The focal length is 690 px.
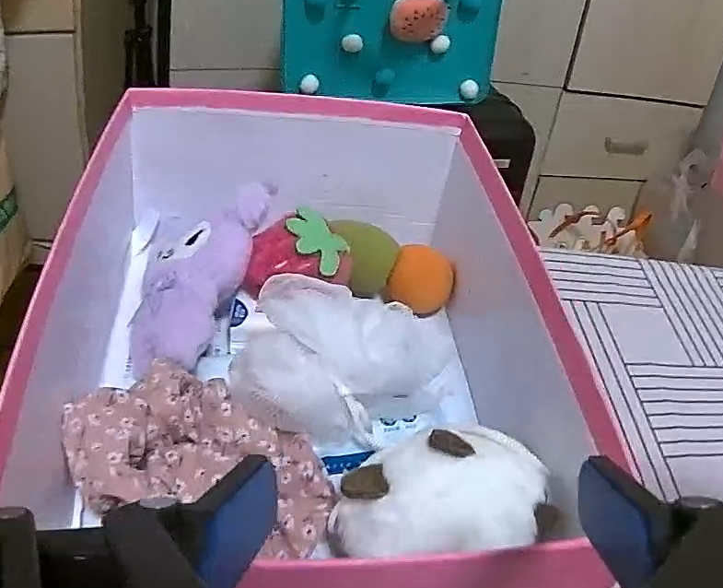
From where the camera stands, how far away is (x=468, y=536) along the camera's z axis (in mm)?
231

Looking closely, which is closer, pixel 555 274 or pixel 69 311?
pixel 69 311

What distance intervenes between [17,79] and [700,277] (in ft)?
3.739

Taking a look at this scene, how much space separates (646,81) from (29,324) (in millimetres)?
1245

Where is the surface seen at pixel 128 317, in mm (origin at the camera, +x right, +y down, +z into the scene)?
(-133, 13, 377)

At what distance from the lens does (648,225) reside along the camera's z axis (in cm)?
130.7

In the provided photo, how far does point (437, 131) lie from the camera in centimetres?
40.0

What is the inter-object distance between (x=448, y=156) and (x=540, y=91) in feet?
2.822

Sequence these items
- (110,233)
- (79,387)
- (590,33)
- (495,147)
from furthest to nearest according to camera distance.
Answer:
(590,33)
(495,147)
(110,233)
(79,387)

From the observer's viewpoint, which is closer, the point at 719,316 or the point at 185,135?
the point at 185,135

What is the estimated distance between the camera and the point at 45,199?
124.9 centimetres

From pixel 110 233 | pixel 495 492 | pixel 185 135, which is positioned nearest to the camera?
pixel 495 492

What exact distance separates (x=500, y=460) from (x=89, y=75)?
1.143 m

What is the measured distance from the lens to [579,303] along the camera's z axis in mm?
451

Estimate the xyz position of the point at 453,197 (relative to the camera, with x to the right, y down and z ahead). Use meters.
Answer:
(0.055, -0.058, 0.407)

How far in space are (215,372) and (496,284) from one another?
0.147 m

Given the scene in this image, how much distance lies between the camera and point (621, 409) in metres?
0.376

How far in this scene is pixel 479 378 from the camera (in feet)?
1.157

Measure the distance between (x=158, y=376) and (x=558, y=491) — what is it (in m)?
0.177

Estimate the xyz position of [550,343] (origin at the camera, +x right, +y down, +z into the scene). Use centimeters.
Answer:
(7.6, 2.0, 26.9)

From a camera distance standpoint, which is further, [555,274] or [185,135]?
[555,274]

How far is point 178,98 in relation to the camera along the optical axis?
0.374 m

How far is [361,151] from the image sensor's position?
40.5 centimetres
